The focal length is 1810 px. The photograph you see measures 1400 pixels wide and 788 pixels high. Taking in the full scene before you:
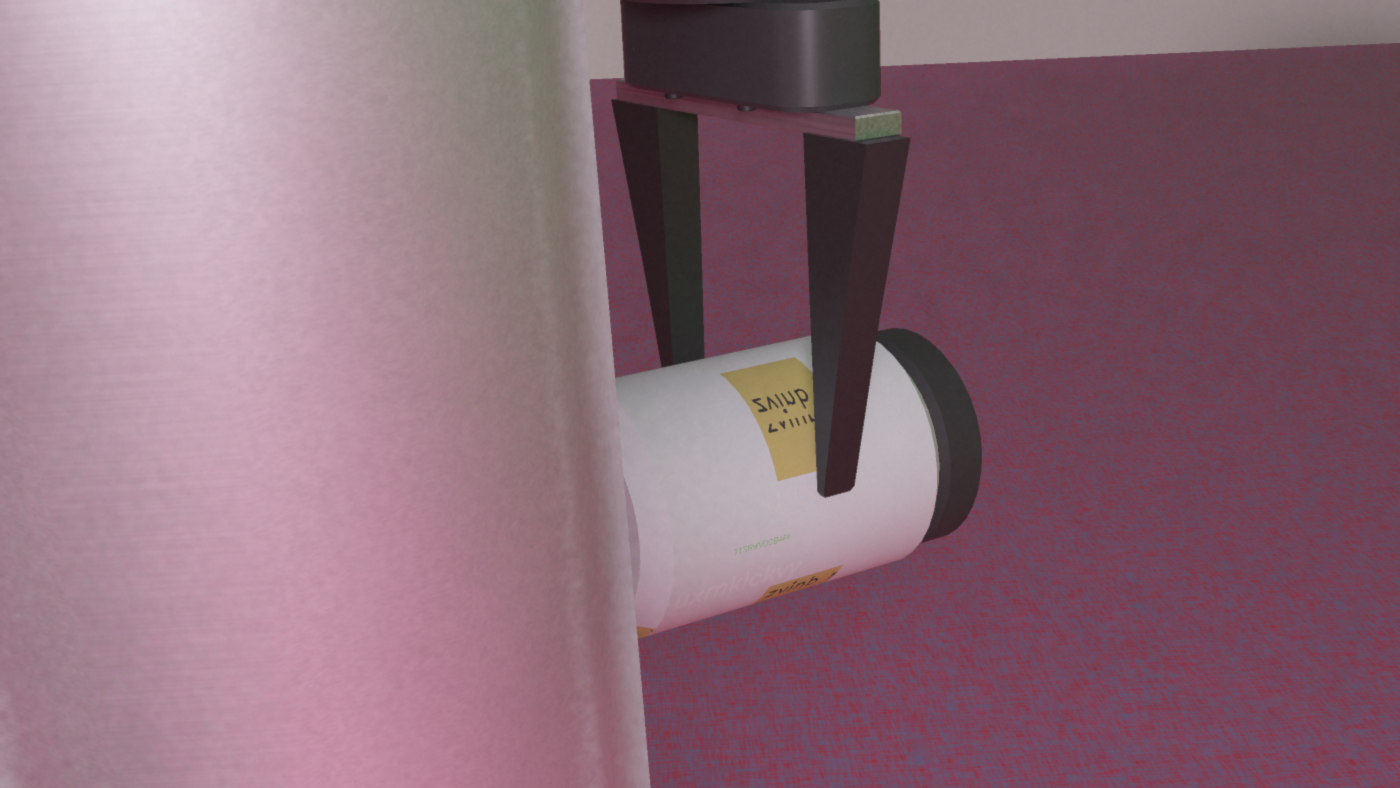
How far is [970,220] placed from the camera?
8.034 ft

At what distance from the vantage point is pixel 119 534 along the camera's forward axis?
4.53 inches

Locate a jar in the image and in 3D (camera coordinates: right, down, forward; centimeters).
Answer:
(757,475), at (1.4, 2.1, 45.5)

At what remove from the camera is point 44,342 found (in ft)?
0.36

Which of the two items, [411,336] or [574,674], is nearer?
[411,336]

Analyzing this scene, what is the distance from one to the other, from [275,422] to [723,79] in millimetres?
344

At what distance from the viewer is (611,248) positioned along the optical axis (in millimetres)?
2358

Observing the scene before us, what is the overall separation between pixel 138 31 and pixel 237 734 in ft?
0.16

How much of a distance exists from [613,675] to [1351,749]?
3.081 feet

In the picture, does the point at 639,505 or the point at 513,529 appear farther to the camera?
the point at 639,505

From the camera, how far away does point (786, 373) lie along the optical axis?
1.563 feet

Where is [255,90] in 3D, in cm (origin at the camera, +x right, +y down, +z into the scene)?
(-2.6, -1.8, 10.5)

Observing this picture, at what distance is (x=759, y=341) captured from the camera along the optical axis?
6.156 ft

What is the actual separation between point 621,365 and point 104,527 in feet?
5.55

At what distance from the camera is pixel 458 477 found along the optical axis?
0.397ft

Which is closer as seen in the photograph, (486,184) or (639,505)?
(486,184)

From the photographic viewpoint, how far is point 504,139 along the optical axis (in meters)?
0.12

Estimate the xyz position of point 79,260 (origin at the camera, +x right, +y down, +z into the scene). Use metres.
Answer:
(-0.037, -0.008, 0.107)
